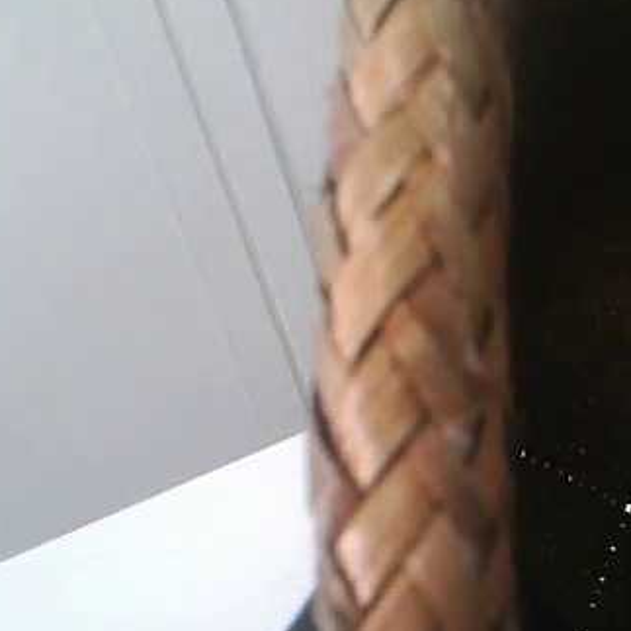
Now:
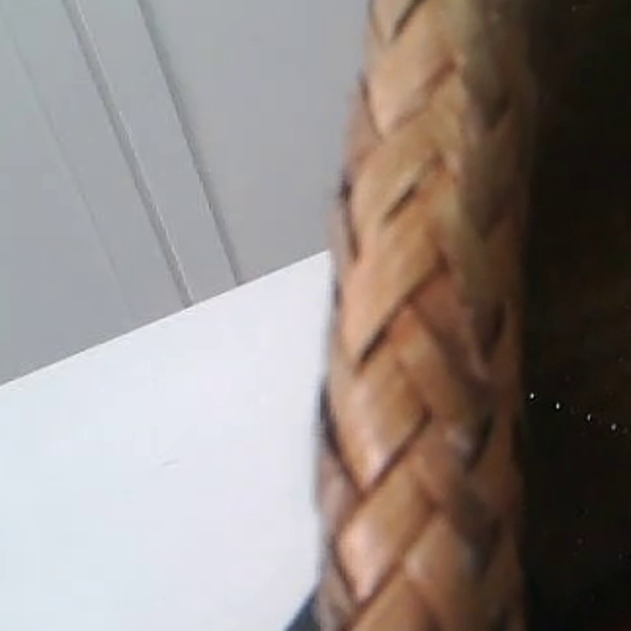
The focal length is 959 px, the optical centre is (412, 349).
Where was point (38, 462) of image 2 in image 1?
[170, 575]
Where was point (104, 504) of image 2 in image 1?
[226, 618]
